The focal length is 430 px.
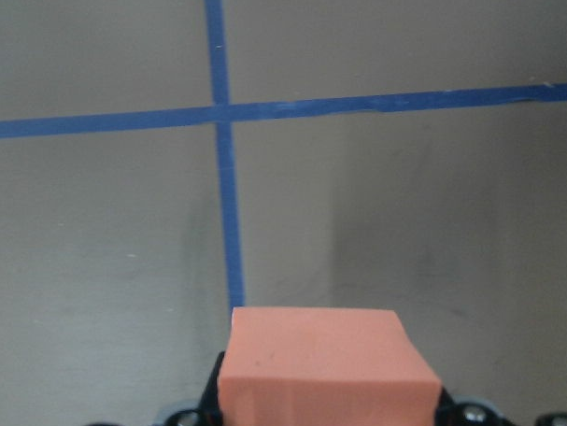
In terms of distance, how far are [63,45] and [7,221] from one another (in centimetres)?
11.0

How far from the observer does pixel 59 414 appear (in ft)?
0.869

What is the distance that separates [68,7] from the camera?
25.0 centimetres

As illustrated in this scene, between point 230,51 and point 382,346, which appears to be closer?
point 382,346

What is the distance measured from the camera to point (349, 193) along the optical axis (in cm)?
25.3

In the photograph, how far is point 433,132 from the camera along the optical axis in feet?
0.818

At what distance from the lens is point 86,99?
25.2 cm

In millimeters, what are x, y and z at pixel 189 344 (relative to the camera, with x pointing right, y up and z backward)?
(-57, -79, -260)

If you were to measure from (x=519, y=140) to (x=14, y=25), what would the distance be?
299 millimetres

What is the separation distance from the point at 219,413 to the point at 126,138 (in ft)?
0.613

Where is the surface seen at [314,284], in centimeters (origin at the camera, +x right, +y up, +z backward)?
(1.8, -4.2, -25.6)

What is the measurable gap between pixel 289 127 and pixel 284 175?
2.8 cm

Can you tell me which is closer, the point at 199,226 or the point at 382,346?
the point at 382,346

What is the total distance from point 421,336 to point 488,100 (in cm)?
14.2

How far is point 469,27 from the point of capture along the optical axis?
245 millimetres

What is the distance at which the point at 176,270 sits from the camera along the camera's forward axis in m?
0.258

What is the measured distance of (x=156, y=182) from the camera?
0.255m

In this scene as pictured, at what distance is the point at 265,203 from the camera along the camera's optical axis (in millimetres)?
254

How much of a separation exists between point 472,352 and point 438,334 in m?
0.023

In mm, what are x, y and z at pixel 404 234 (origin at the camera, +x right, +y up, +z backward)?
(71, -12, -253)
